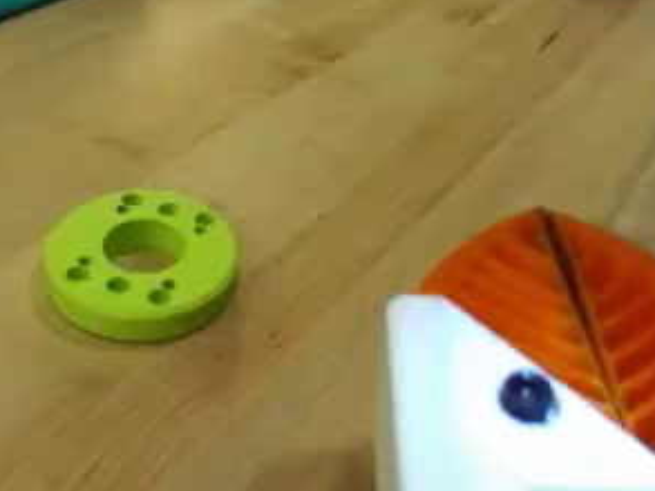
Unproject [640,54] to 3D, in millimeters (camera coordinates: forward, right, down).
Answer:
(675, 265, -162)

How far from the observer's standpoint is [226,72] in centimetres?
55.9

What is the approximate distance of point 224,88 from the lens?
543 millimetres

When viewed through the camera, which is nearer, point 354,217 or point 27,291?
point 27,291

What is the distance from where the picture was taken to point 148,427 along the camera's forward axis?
0.335m

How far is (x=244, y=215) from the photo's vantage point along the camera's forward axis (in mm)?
444

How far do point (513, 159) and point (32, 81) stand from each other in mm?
311

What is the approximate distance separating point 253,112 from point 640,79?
0.322 metres

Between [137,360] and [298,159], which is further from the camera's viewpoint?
[298,159]

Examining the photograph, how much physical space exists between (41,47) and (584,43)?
1.415ft

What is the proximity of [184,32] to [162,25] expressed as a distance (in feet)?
0.058

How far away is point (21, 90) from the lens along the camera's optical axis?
0.507m

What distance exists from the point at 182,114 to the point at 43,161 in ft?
0.305

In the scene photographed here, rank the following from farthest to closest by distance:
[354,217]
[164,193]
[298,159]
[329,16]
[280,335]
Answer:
[329,16]
[298,159]
[354,217]
[164,193]
[280,335]

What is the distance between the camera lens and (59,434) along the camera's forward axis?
327 millimetres

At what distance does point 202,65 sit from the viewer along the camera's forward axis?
1.844ft

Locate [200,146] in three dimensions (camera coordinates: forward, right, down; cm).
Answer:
(48.7, -7.6, -6.0)

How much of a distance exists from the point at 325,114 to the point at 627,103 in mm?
240

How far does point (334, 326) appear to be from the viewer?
0.391m

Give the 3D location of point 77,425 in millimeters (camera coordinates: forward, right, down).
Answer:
(332, -100, 72)

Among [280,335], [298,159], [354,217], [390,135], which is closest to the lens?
[280,335]

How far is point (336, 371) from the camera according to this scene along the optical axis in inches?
14.61

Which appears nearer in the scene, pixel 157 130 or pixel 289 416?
pixel 289 416
